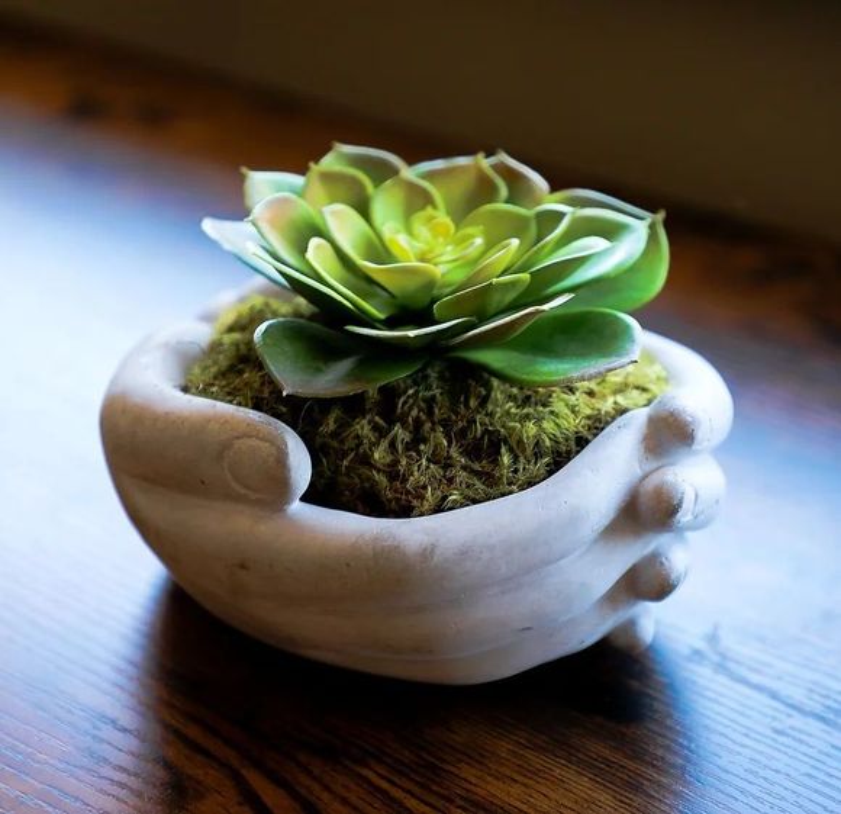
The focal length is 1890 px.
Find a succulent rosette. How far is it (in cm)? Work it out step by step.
Position in the image: (442, 272)
Endpoints: (208, 232), (660, 285)
Size in the image = sqrt((660 - 208)^2 + (285 - 232)^2) = 455 px
Real size ≈ 12.3 cm
Distance = focal length * real size / size in the image = 1890 * 12.3 / 455 = 51.1 cm
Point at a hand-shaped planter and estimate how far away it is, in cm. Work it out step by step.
Position in the image: (415, 565)
Endpoints: (123, 504), (685, 552)
Size in the image = sqrt((685 - 123)^2 + (552 - 504)^2) = 564 px
Real size ≈ 14.6 cm
Distance = focal length * real size / size in the image = 1890 * 14.6 / 564 = 48.9 cm
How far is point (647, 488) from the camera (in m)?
0.50
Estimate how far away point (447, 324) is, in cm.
48.6
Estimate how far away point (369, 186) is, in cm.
53.7
